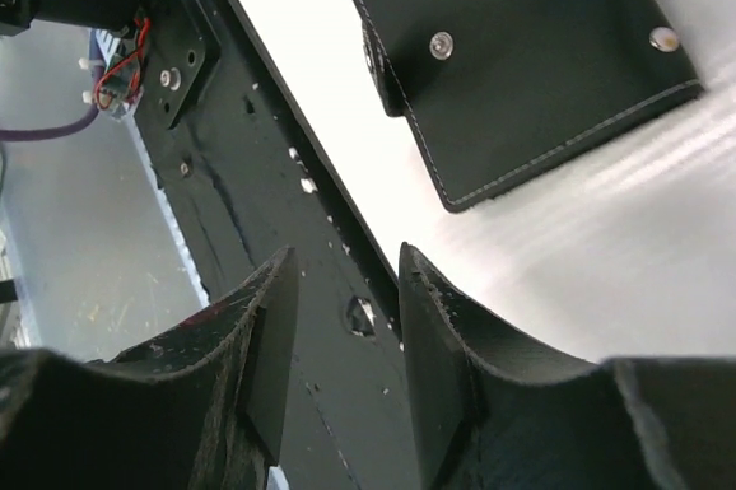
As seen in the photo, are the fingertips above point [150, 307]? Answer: yes
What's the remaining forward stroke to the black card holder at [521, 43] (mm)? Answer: 45
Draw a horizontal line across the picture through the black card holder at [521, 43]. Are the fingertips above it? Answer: no
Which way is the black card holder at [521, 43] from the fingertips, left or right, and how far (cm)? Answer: 5.0 to the right
